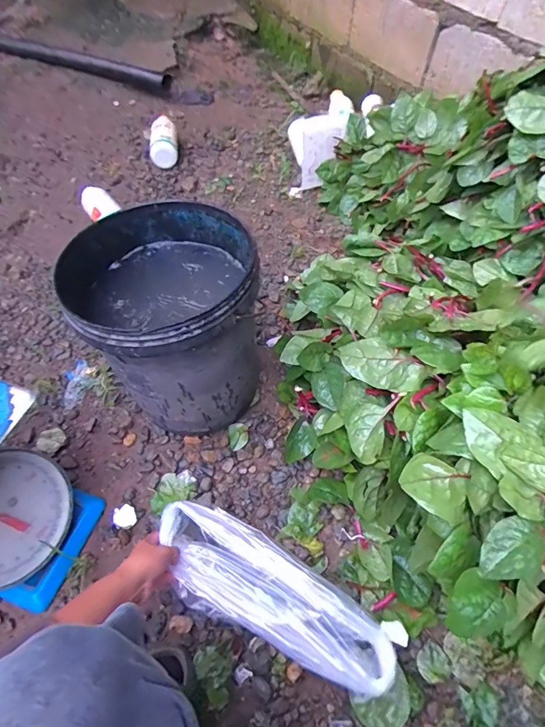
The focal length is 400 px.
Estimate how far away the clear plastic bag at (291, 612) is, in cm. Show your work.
Edges: (159, 533), (396, 661)
Physical span ≈ 42.1 cm
Span in the image = sqrt((396 - 159)^2 + (661 - 533)^2) = 269 px
Distance from the camera = focal length * physical span / span in the image = 400 * 42.1 / 269 = 62.6 cm
